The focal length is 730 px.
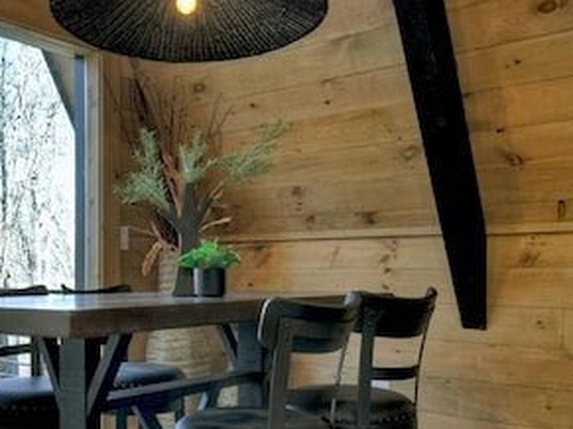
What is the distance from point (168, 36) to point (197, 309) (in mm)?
906

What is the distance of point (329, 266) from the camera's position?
3868 mm

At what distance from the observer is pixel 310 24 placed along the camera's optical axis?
235 centimetres

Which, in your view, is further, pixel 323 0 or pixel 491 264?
pixel 491 264

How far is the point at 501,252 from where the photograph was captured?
11.3 ft

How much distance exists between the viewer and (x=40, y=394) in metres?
2.19

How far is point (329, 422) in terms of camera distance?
87.0 inches

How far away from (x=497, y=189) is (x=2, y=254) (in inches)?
89.6

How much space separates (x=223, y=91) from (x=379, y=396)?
1977mm

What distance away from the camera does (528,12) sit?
2.90m

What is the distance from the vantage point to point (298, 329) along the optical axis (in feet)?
5.69

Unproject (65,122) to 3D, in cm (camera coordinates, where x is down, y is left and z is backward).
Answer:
(-49, 116, -372)

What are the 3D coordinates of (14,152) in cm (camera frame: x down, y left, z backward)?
(-30, 132, -339)

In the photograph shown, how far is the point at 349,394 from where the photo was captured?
2.40 m

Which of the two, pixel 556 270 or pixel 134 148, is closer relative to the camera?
pixel 556 270

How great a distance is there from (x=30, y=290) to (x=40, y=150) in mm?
1129

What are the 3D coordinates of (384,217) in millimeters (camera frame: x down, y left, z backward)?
(18, -470, -3693)

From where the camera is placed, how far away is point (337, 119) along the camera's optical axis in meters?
3.54

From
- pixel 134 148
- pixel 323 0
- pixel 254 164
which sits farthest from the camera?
pixel 134 148

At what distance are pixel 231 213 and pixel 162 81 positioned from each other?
835 millimetres

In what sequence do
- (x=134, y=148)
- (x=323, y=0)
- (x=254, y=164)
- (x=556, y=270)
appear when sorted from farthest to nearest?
(x=134, y=148), (x=556, y=270), (x=254, y=164), (x=323, y=0)

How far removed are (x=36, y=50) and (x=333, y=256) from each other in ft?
6.08
